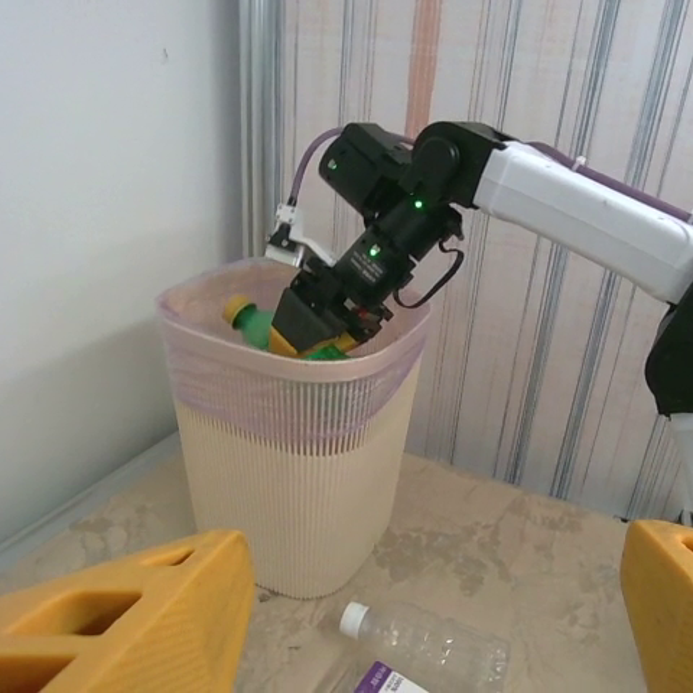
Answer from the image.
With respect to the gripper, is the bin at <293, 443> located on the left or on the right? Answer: For the bin at <293, 443>, it's left.
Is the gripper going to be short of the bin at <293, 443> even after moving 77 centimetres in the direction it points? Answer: no
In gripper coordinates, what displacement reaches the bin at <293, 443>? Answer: Move the gripper 12.1 centimetres to the left, 22.7 centimetres down and 33.8 centimetres forward.
